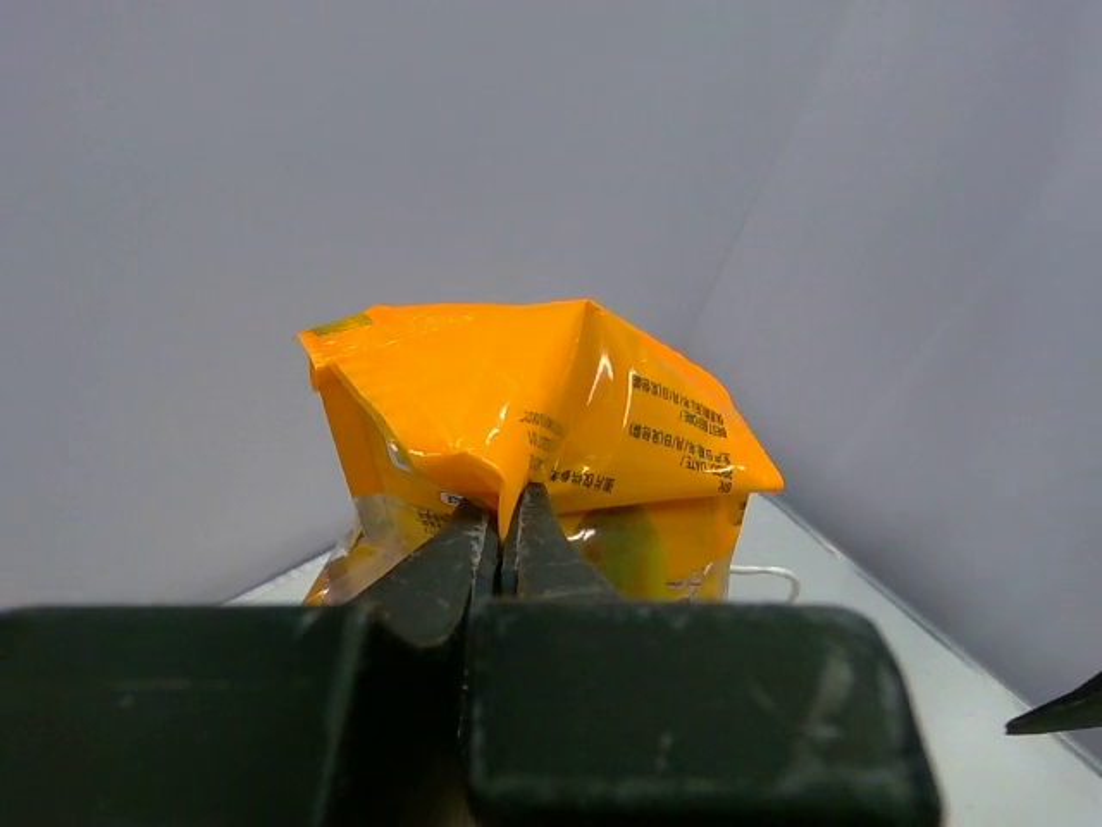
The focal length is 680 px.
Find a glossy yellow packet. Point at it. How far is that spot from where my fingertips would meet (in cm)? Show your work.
Where the fingertips would meet: pixel (513, 496), depth ≈ 14.9 cm
Glossy yellow packet: pixel (453, 400), depth ≈ 13.2 cm
Ahead = object depth − fingertip depth = 13.2 − 14.9 = -1.7 cm
Right of the fingertips ≈ -1.1 cm
Down from the fingertips ≈ -2.1 cm
Straight-line distance = √(ahead² + right² + down²) = √((-1.7)² + (-1.1)² + (-2.1)²) = 2.9 cm
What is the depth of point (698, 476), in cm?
15.9
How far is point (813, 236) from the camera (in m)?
0.730
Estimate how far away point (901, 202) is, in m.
0.658
